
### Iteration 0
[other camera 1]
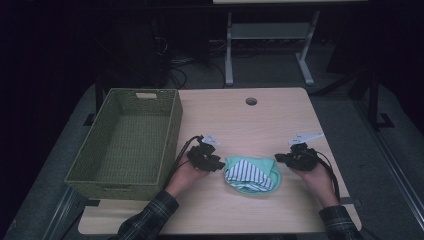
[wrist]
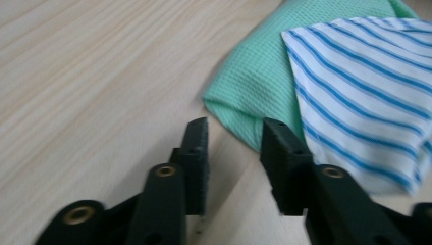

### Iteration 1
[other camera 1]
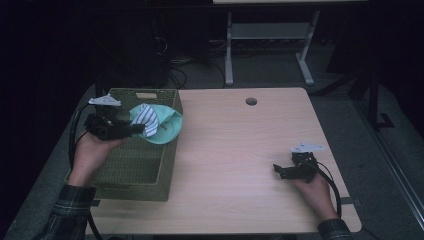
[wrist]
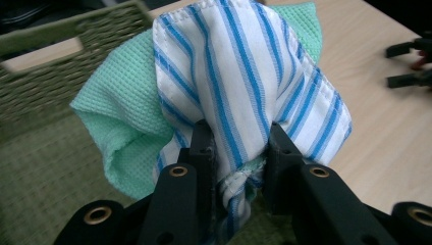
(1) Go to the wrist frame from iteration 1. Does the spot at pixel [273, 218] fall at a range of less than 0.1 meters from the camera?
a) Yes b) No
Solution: b
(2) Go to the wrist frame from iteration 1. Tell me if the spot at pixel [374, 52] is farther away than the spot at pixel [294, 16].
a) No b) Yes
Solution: b
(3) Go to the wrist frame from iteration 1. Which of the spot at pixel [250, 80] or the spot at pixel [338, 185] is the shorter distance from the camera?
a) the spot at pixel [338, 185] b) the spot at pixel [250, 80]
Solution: a
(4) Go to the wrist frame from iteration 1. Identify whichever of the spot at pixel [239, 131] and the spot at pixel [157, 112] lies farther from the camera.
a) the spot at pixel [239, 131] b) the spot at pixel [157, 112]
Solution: b
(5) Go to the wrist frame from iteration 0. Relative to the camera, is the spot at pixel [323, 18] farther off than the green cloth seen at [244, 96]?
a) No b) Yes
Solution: b
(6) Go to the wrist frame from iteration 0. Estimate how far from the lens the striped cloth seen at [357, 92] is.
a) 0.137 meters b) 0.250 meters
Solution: a
